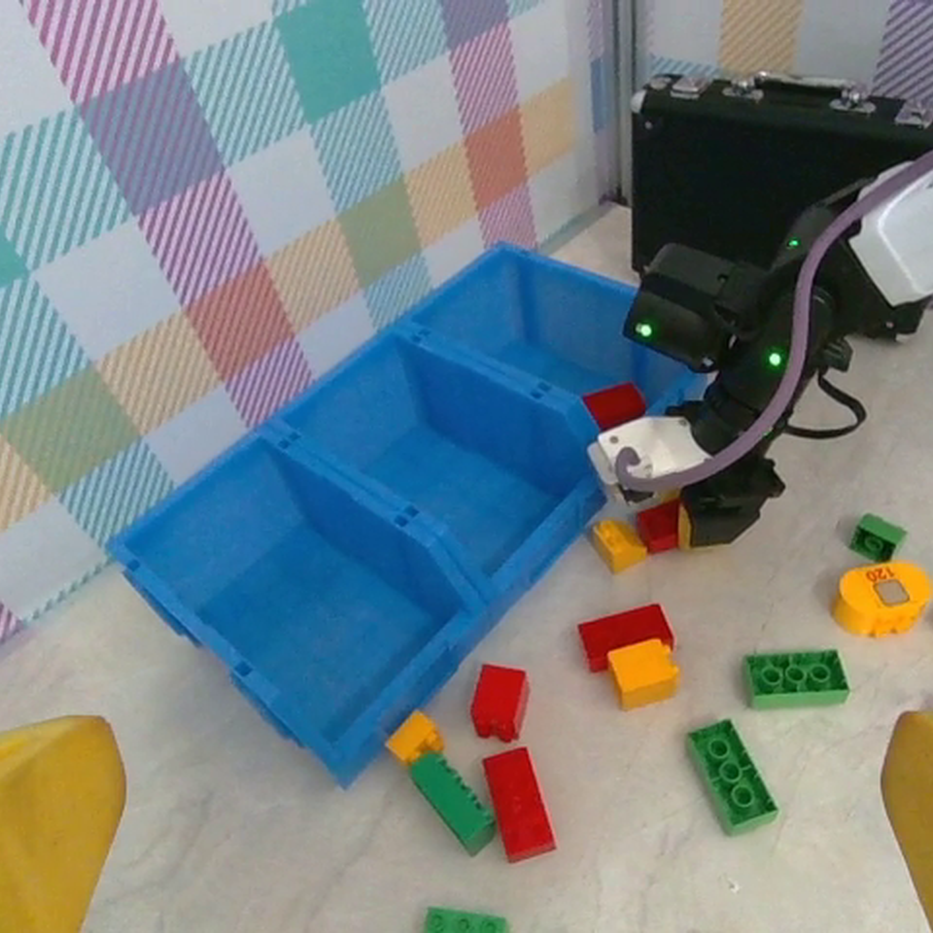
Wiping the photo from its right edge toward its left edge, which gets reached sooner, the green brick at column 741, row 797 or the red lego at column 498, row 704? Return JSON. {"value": "the green brick"}
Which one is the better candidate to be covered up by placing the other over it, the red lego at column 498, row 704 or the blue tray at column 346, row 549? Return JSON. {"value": "the red lego"}
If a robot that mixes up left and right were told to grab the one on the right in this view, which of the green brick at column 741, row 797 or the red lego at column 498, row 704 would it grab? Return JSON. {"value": "the red lego"}
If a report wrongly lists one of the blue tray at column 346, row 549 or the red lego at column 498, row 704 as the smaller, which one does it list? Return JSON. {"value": "the blue tray"}
